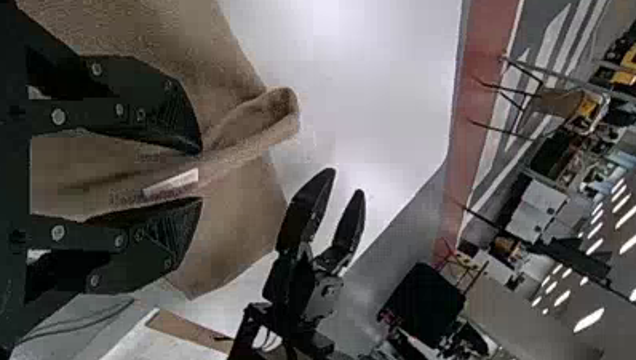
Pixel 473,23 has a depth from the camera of 2.44 meters.
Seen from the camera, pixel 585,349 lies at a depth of 4.87 meters.
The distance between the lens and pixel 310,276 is 0.35 meters.
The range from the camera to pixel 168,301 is 0.40 meters.
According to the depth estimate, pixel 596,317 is 5.51 meters from the camera.
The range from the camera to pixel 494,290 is 5.49 meters.
